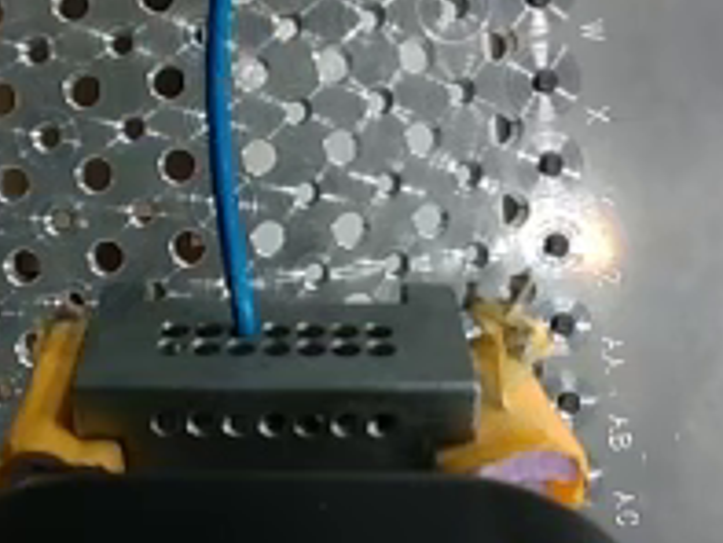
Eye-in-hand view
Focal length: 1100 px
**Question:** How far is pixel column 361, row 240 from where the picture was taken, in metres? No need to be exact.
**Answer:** 0.27

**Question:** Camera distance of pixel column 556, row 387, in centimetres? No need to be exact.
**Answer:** 28

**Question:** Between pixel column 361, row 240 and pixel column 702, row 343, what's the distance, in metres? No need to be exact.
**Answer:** 0.09

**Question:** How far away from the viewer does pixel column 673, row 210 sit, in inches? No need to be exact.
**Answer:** 11

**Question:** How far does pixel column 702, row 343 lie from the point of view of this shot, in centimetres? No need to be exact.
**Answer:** 29

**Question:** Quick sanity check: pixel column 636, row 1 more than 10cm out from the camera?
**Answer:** Yes.

